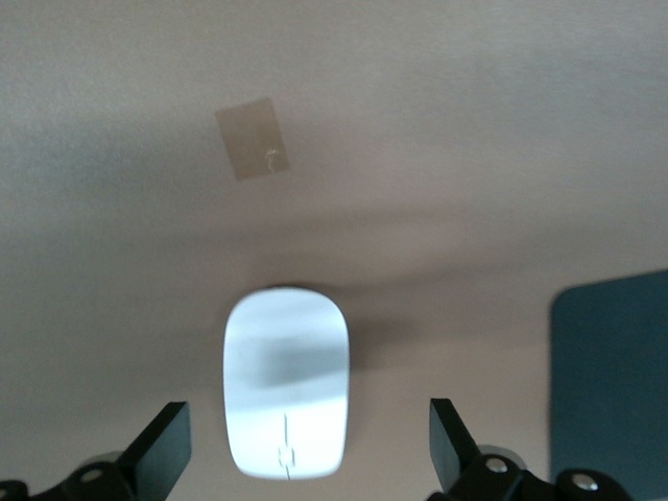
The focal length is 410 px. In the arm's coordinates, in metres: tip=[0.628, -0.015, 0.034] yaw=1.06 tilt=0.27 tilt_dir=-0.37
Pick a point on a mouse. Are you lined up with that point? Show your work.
Mouse: pixel (286, 344)
Going straight down, the gripper lands at: (312, 367)
Gap right in the picture ≈ -0.012 m
Gap up in the picture ≈ 0.012 m
Picture right, in the arm's axes = (cos(yaw), sin(yaw)) = (cos(1.06), sin(1.06)) = (0.489, 0.872)
Picture up, in the arm's axes = (-sin(yaw), cos(yaw)) = (-0.872, 0.489)
Move = gap right × picture right + gap up × picture up = -0.012 × (0.489, 0.872) + 0.012 × (-0.872, 0.489) = (-0.016, -0.005) m
Target = tip + move = (0.628, -0.015) + (-0.016, -0.005) = (0.612, -0.020) m
Distance to move = √((-0.016)² + (-0.005)²) = 0.017 m
Lined up (within 0.02 m)? 0.017 < 0.02, so yes
